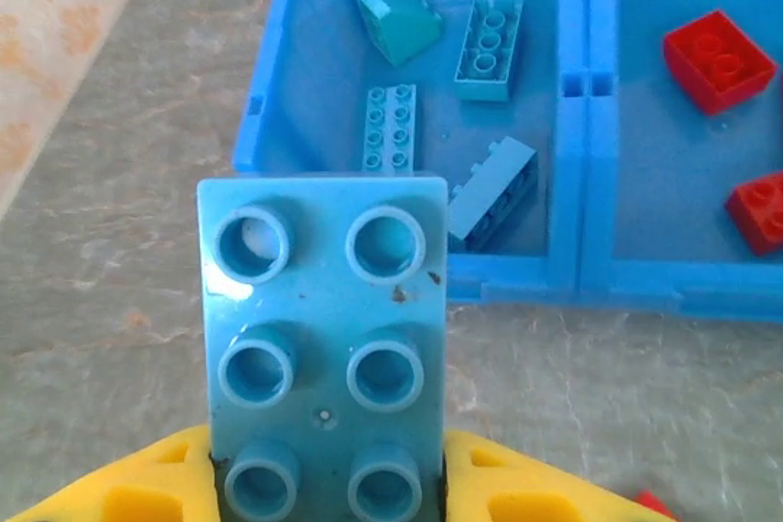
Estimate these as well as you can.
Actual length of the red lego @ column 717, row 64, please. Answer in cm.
approximately 5.2 cm
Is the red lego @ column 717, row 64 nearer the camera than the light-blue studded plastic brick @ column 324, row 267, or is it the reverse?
the light-blue studded plastic brick
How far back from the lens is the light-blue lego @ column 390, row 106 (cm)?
approximately 35.5 cm
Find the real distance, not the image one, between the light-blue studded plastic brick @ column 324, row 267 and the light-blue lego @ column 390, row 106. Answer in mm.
approximately 299 mm
